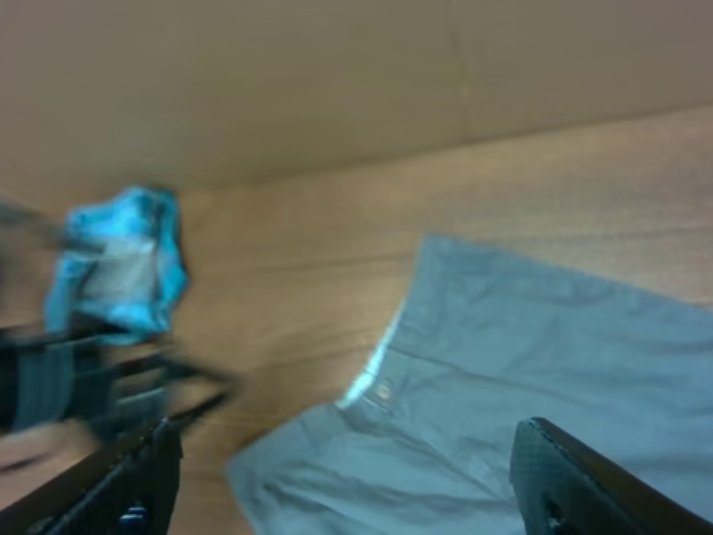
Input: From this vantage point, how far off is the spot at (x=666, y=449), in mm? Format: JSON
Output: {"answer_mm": 466}
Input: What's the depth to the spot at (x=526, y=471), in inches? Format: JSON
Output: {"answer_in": 3.5}
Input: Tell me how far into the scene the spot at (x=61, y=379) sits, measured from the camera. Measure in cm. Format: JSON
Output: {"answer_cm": 28.5}
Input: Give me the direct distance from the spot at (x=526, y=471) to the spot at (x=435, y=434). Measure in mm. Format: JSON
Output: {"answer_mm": 476}
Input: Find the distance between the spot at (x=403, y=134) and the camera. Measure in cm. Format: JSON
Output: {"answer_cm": 67.5}
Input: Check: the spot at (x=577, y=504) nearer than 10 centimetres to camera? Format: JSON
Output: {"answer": true}
